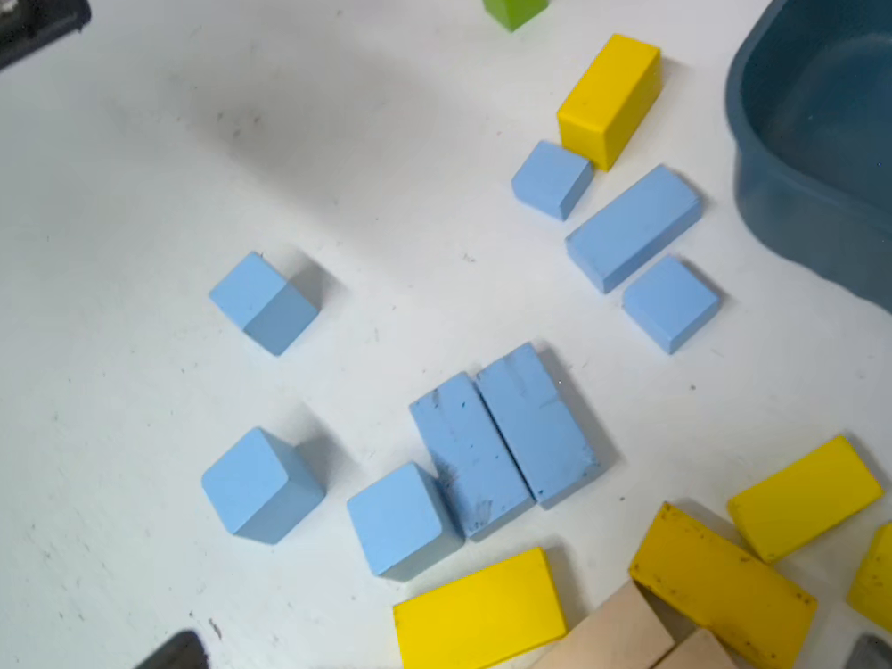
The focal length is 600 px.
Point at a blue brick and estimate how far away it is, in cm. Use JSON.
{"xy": [646, 217], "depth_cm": 28.3}
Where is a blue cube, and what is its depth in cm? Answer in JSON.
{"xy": [254, 295], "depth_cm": 28.2}
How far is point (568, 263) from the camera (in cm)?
29.6
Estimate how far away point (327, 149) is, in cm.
35.4
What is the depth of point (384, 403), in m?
0.282
